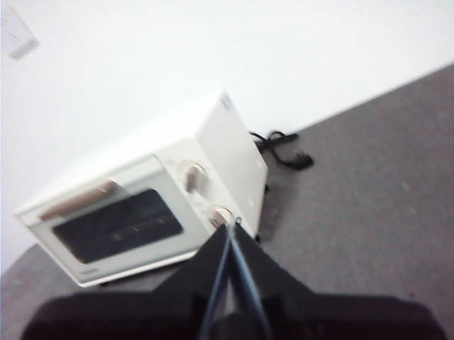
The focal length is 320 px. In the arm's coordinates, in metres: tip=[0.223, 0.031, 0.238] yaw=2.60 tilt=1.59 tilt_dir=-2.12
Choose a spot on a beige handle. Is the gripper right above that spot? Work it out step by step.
Beige handle: pixel (104, 190)
Spot straight below the gripper: below the picture
Error right in the picture ≈ -0.206 m
Error up in the picture ≈ 0.290 m
Picture right, in the arm's axes = (cos(yaw), sin(yaw)) = (cos(2.60), sin(2.60)) = (-0.857, 0.516)
Picture up, in the arm's axes = (-sin(yaw), cos(yaw)) = (-0.516, -0.857)
Move = error right * picture right + error up * picture up = -0.206 * (-0.857, 0.516) + 0.290 * (-0.516, -0.857) = (0.027, -0.355) m
Goal = tip + move = (0.223, 0.031) + (0.027, -0.355) = (0.250, -0.324) m
Distance to move = sqrt(0.027^2 + (-0.355)^2) = 0.356 m
Lined up (within 0.02 m)? 0.356 >= 0.02, so no
